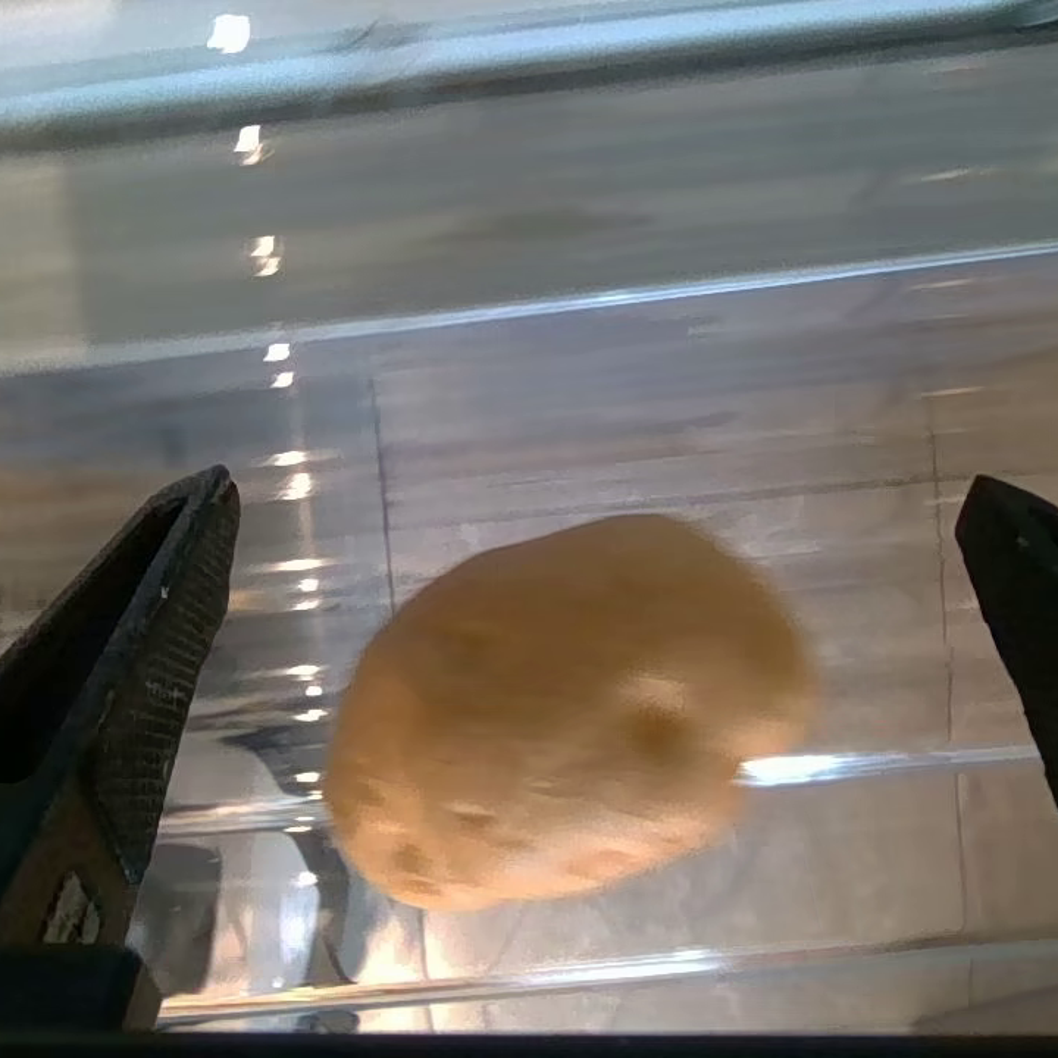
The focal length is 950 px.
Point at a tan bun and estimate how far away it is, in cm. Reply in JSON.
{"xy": [576, 681], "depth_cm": 15.1}
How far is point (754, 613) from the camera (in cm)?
16.0
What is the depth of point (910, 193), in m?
0.217
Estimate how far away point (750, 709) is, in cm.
15.6
